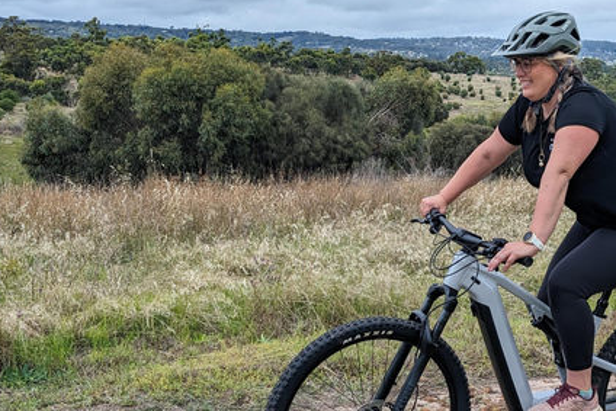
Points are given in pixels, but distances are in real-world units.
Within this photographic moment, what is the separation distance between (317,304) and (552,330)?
3.25 meters

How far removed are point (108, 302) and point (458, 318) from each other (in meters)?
3.18

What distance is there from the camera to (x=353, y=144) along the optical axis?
47323 millimetres

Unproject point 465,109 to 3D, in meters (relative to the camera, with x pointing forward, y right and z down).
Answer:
(75.16, 16.58, -10.08)

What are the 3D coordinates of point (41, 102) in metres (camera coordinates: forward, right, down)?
(46.88, -17.18, -6.66)

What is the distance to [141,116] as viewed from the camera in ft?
129

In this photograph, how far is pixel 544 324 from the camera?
146 inches

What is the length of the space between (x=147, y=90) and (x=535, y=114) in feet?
122

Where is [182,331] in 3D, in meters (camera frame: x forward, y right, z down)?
(6.31, -1.09, 1.10)

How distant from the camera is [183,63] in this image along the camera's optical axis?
1574 inches

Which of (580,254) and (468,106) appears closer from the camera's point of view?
(580,254)

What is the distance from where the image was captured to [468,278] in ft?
11.4

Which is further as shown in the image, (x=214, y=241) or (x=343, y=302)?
(x=214, y=241)

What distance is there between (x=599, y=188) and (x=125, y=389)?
3.44 m

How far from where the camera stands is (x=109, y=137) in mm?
41704

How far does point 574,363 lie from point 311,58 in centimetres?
7747

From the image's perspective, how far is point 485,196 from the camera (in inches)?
500

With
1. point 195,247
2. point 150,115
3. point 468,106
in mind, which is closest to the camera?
point 195,247

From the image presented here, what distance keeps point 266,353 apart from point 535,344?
7.28 ft

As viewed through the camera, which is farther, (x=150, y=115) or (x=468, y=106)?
(x=468, y=106)

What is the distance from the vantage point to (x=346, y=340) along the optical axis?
3.25 meters

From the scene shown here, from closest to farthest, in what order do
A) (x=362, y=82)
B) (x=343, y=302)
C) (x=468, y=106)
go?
(x=343, y=302)
(x=362, y=82)
(x=468, y=106)

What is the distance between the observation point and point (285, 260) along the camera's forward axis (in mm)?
7829
